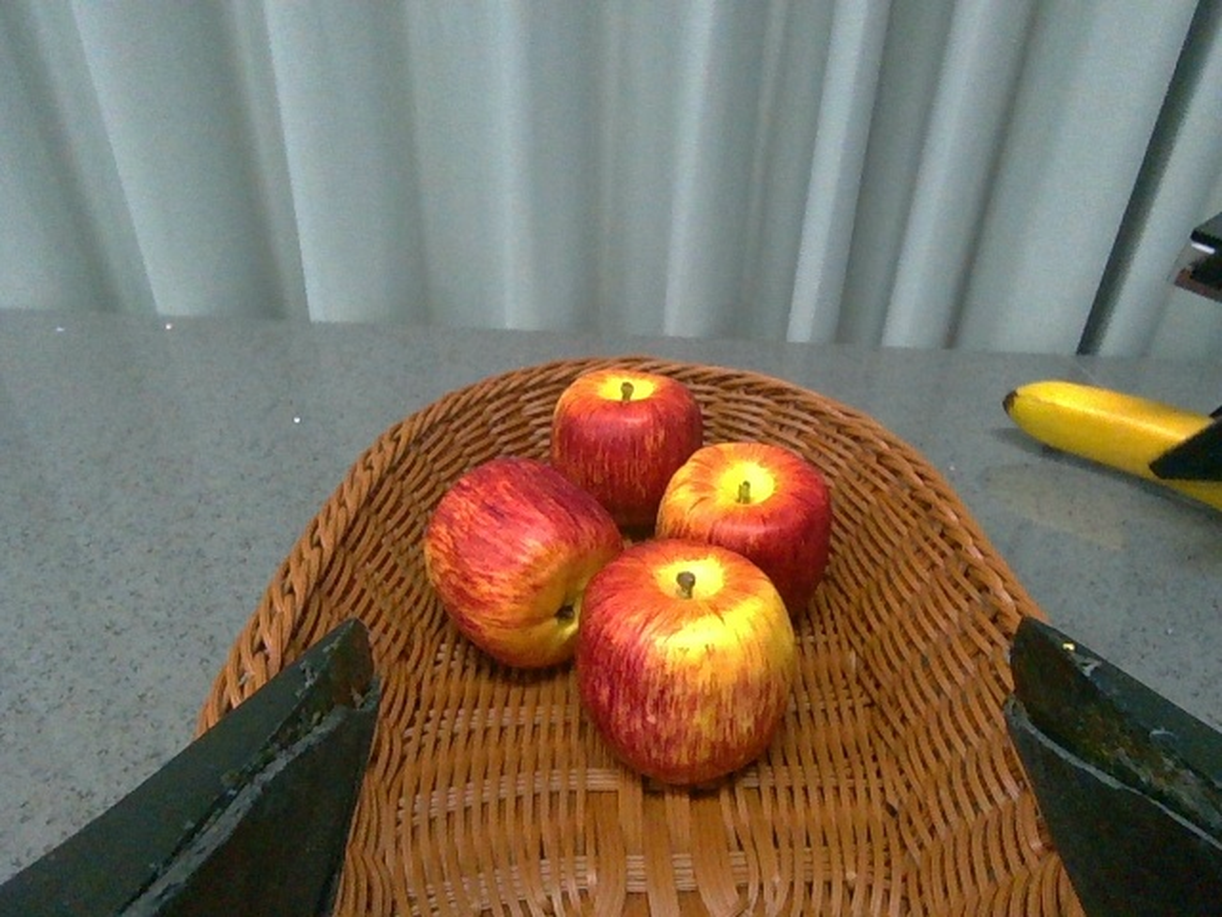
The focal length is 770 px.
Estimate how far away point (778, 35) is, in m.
0.56
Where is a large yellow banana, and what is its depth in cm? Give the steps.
Position in the image: (1110, 428)
Edges: (1108, 465), (1134, 395)
Apparent span = √((1134 - 1108)² + (465 - 395)²) = 75 px
Real span ≈ 4.4 cm
Depth = focal length · real span / apparent span = 770 · 4.4 / 75 = 45.2 cm
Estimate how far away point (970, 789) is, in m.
0.22
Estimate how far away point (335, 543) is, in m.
0.27
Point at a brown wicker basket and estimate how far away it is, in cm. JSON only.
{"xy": [888, 803], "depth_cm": 24.1}
